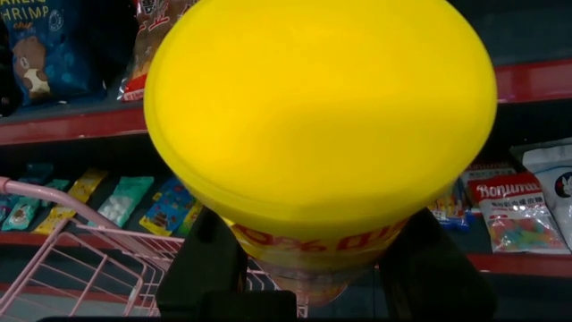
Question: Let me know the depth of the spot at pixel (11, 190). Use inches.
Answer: about 19.4 inches

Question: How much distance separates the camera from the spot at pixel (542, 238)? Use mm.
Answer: about 559 millimetres

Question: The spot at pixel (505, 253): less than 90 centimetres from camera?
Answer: yes

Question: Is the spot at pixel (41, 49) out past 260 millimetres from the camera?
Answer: yes

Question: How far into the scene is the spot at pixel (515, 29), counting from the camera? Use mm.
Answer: about 345 millimetres

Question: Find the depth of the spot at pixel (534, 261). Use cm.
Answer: about 55.6 centimetres

